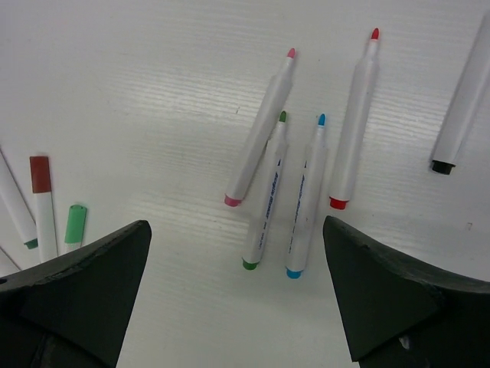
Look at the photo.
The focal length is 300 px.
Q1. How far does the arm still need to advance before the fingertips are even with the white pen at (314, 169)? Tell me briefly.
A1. Around 58 millimetres forward.

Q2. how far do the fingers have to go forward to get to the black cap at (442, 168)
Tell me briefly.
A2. About 43 millimetres, forward only.

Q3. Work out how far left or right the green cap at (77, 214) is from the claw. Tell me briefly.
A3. Roughly 133 millimetres left.

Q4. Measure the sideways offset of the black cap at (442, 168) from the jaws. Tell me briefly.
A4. Roughly 124 millimetres right.

